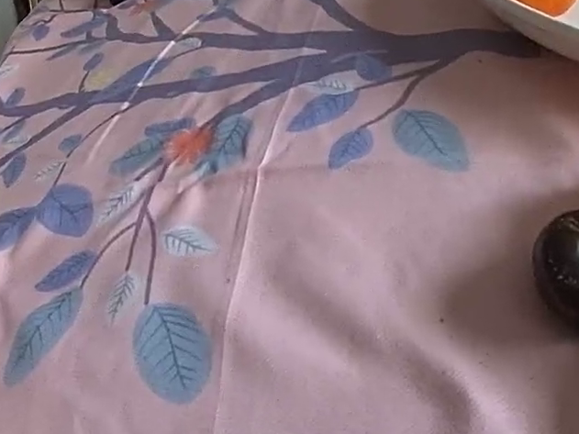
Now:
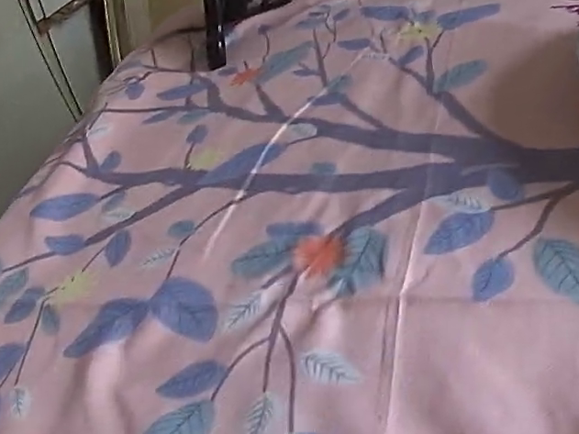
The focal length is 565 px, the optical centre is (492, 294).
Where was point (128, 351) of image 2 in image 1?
[13, 257]
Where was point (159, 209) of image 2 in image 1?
[52, 130]
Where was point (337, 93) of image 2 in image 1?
[225, 8]
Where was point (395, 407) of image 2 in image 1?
[243, 270]
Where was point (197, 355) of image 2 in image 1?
[72, 249]
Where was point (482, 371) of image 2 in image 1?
[332, 230]
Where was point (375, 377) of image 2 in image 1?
[229, 245]
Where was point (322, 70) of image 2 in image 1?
out of view
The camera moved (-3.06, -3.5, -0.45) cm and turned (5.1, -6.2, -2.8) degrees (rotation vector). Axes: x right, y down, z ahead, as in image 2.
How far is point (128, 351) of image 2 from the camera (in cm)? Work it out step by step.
Match in image 1: (13, 257)
Lens distortion: too large to triangulate
Depth ≈ 21.3 cm
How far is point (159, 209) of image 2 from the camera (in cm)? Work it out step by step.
Match in image 1: (52, 130)
Lens distortion: too large to triangulate
Depth ≈ 28.1 cm
